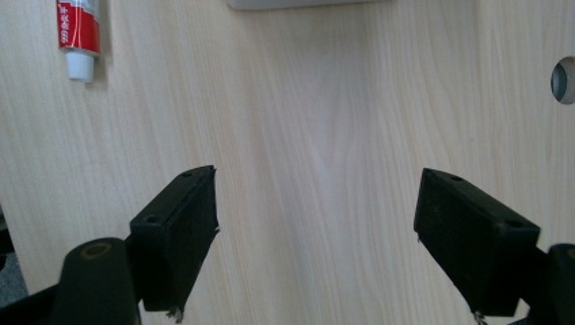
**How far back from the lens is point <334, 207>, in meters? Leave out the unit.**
0.261

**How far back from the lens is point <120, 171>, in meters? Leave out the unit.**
0.215

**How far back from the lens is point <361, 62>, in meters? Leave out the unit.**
0.251

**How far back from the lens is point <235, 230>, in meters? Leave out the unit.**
0.241

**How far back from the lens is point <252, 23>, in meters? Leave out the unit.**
0.227

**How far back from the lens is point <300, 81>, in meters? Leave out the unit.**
0.240

